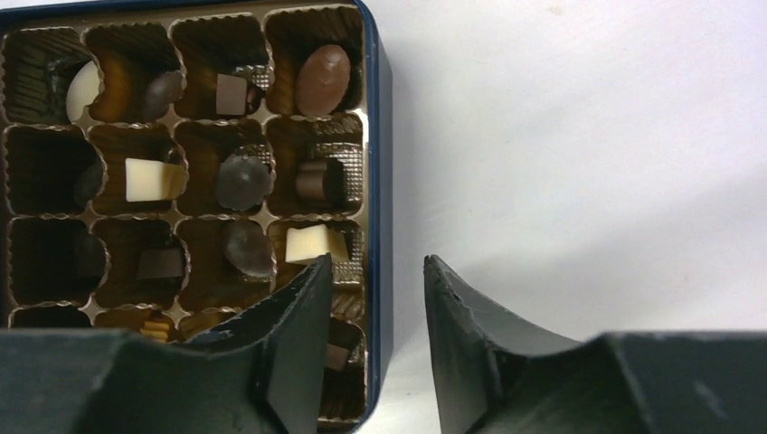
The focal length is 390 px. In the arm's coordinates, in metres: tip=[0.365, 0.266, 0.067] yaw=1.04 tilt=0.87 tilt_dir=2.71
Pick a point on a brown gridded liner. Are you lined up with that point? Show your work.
Brown gridded liner: at (251, 41)
Where the gripper would land if lowered straight down: (377, 261)
Error right in the image ≈ -0.060 m
Error up in the image ≈ 0.097 m
Image right, in the arm's axes = (cos(yaw), sin(yaw)) = (cos(1.04), sin(1.04)) = (0.506, 0.862)
Image up, in the arm's axes = (-sin(yaw), cos(yaw)) = (-0.862, 0.506)
Move = error right × image right + error up × image up = -0.060 × (0.506, 0.862) + 0.097 × (-0.862, 0.506) = (-0.114, -0.003) m
New position = tip + move = (0.365, 0.266) + (-0.114, -0.003) = (0.251, 0.263) m
Length of the move = √((-0.114)² + (-0.003)²) = 0.114 m
Lined up (within 0.02 m)? 0.114 ≥ 0.02, so no
